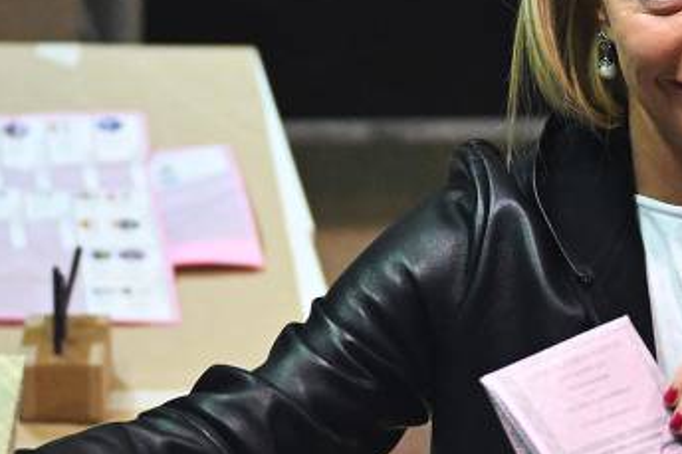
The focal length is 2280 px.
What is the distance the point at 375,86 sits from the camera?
4545 millimetres

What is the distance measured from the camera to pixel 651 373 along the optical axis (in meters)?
1.10

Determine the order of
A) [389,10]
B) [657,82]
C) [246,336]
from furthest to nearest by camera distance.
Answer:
[389,10], [246,336], [657,82]

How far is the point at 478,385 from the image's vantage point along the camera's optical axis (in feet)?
5.23

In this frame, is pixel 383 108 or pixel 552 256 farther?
pixel 383 108

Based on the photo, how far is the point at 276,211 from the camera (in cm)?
244

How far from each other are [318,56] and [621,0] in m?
3.03

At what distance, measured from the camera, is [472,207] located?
160 cm

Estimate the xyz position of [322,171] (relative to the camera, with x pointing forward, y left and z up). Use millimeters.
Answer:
(4480, 37, 109)

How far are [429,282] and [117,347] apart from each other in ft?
2.17

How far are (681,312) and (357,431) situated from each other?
0.24 m

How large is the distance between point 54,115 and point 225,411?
3.75 feet

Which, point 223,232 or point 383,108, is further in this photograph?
point 383,108

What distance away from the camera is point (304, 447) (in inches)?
60.5

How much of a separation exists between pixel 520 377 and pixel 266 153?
4.98 feet

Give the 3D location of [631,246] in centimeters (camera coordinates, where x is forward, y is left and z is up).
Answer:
(159, -20, -1)

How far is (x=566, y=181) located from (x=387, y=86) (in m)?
2.95

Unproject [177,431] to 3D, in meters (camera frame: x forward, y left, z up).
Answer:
(1.49, 0.11, -0.13)

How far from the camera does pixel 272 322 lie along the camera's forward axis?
2225 mm

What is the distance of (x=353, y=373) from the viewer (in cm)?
156

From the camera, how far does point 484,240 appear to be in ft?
5.23

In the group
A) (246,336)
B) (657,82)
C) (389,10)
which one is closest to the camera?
(657,82)

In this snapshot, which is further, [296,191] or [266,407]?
[296,191]
